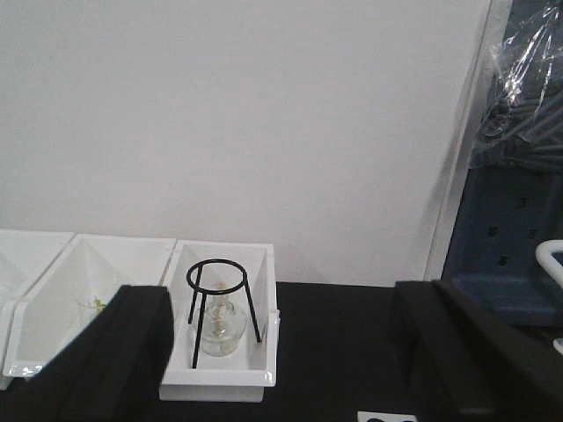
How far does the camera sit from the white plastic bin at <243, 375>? 518 mm
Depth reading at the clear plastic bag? 616 mm
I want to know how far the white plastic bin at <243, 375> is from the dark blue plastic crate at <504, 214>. 511 mm
